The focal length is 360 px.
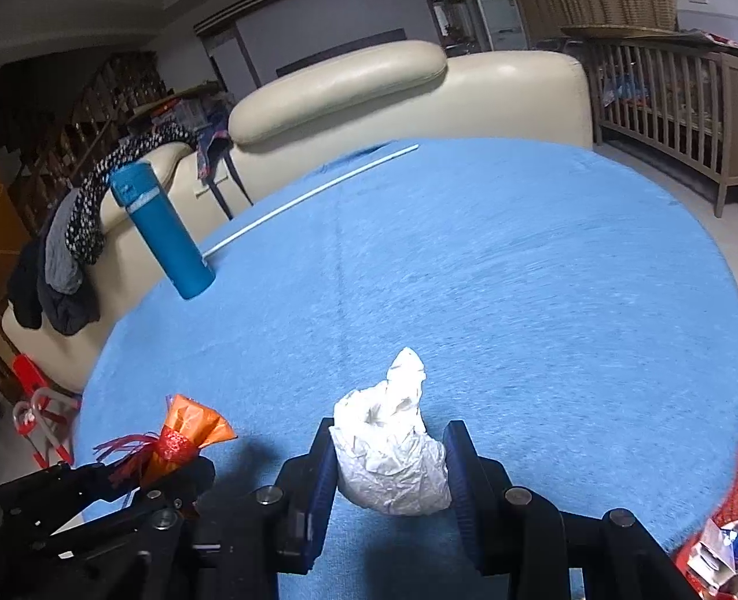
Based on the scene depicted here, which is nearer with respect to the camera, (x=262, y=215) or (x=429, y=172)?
(x=429, y=172)

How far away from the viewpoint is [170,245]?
0.444 metres

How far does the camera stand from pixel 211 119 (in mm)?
3234

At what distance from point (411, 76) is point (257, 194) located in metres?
0.458

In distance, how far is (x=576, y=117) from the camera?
0.686 metres

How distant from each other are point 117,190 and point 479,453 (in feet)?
1.642

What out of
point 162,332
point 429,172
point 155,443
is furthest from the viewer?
point 429,172

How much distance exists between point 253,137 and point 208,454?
2.330ft

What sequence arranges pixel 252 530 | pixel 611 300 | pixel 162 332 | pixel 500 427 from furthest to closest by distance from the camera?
pixel 162 332 → pixel 611 300 → pixel 500 427 → pixel 252 530

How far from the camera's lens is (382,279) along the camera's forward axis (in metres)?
0.349

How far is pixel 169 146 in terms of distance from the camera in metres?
0.825

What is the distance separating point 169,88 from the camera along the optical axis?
361.6 centimetres

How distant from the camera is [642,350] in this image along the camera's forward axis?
0.611 feet

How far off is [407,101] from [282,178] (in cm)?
34.0

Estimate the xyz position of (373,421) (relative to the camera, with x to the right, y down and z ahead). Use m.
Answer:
(0.001, 0.038, 0.108)

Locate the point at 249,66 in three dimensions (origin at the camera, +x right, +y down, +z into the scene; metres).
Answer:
(-1.532, -2.982, 3.640)

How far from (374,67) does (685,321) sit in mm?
713

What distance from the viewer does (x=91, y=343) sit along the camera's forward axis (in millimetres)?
1094

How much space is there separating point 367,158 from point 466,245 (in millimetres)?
466

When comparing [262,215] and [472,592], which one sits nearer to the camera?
[472,592]

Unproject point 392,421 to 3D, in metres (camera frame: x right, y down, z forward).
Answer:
(0.007, 0.038, 0.107)

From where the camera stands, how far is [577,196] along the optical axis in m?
0.366

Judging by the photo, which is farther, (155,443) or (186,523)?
(155,443)
